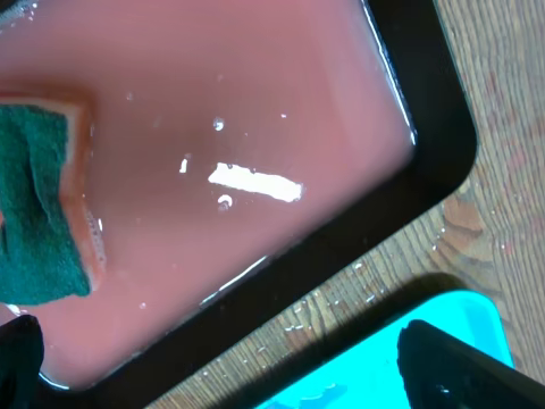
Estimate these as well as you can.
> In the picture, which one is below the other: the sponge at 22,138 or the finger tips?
The finger tips.
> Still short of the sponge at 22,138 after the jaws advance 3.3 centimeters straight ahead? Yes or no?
Yes.
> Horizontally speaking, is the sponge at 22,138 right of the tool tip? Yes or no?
No.
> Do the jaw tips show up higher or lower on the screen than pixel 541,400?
Higher.
